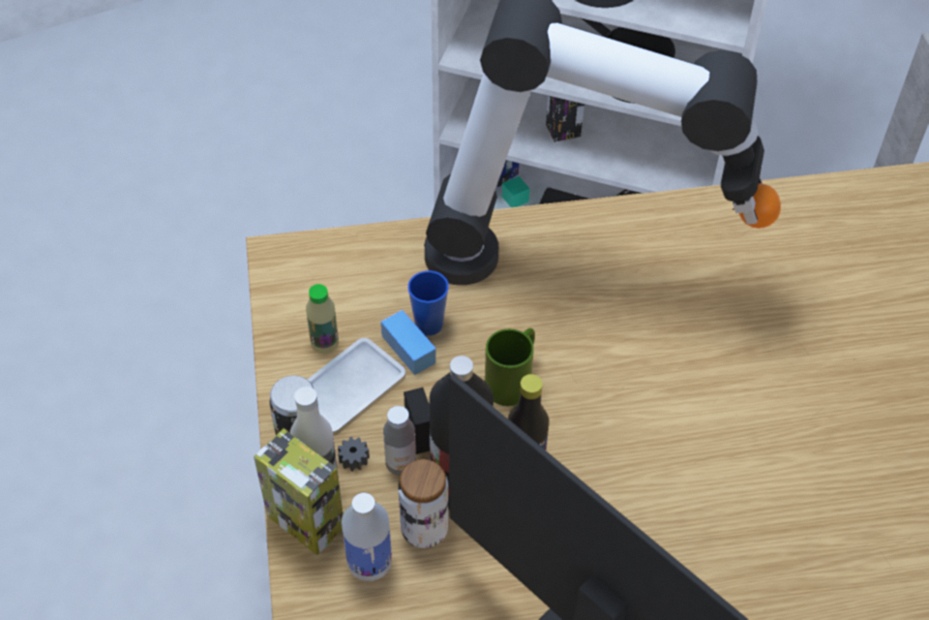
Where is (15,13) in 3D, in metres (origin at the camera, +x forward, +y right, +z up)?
(3.867, -1.328, 0.878)

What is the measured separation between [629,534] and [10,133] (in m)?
2.78

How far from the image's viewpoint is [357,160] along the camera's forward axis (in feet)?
11.89

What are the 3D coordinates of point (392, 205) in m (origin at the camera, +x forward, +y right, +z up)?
(3.521, -0.194, 0.280)

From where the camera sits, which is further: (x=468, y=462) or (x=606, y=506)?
(x=468, y=462)

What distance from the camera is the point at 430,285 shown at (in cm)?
210.9

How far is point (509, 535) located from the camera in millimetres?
1692

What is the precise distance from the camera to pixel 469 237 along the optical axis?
211.0 cm

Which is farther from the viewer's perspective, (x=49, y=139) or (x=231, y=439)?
(x=49, y=139)

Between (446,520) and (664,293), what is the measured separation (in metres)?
0.58

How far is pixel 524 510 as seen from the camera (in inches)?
63.34

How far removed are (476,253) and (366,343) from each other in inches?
9.15

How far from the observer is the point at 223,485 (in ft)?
9.79

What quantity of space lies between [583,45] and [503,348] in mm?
500

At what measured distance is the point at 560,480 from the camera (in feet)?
4.87

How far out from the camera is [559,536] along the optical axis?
1577 mm
